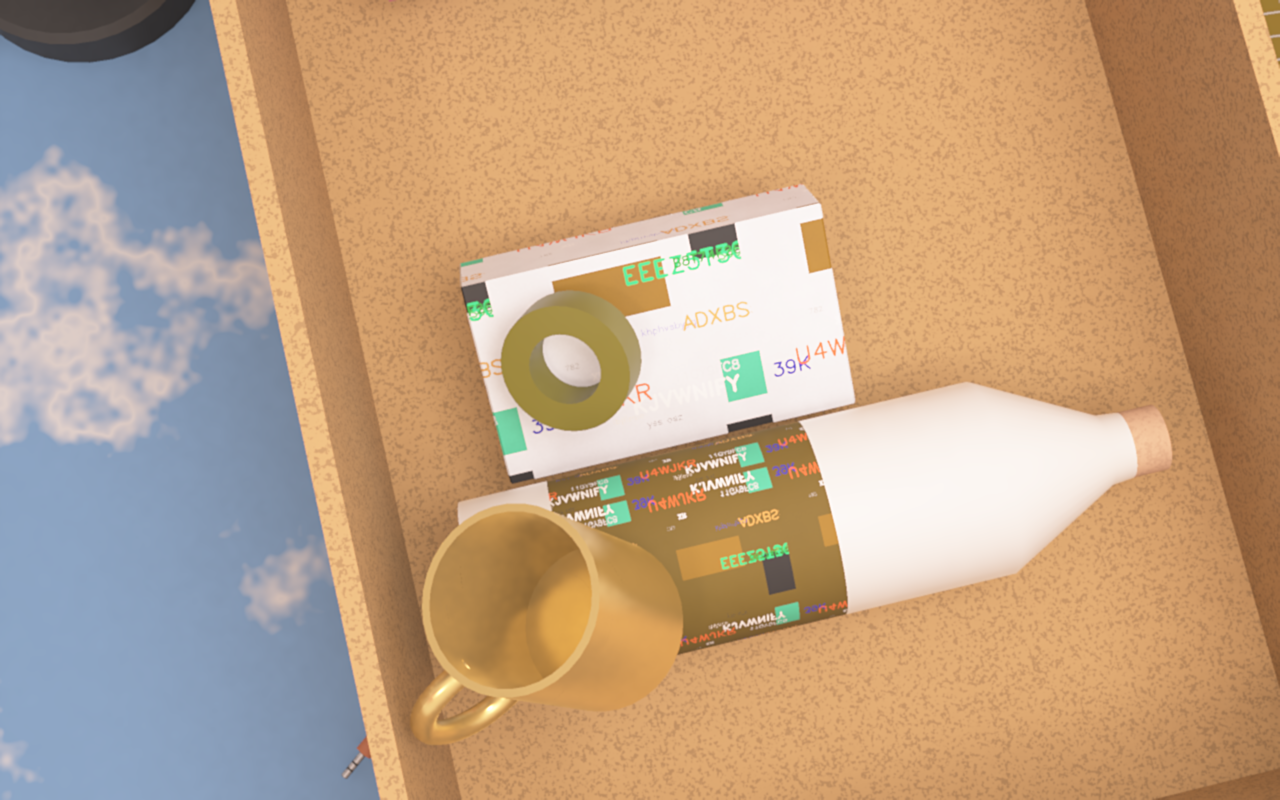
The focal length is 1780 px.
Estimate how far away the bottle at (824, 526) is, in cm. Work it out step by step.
True size ≈ 8.5 cm
Edges: (800, 421), (845, 613)
Apparent size = √((845 − 800)² + (613 − 421)²) = 197 px
Depth = focal length × true size / apparent size = 1780 × 8.5 / 197 = 76.8 cm
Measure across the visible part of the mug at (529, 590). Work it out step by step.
True size ≈ 7.6 cm
Edges: (512, 503), (553, 705)
Apparent size = √((553 − 512)² + (705 − 503)²) = 206 px
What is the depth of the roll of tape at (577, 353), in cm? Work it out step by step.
True size ≈ 6.1 cm
Edges: (528, 413), (615, 308)
Apparent size = √((615 − 528)² + (413 − 308)²) = 136 px
Depth = focal length × true size / apparent size = 1780 × 6.1 / 136 = 79.8 cm
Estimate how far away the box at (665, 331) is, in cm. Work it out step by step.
True size ≈ 16.1 cm
Edges: (483, 374), (835, 291)
Apparent size = √((835 − 483)² + (374 − 291)²) = 362 px
Depth = focal length × true size / apparent size = 1780 × 16.1 / 362 = 79.2 cm
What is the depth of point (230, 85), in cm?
69.1
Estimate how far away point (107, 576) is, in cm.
83.4
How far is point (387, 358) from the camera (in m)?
0.845
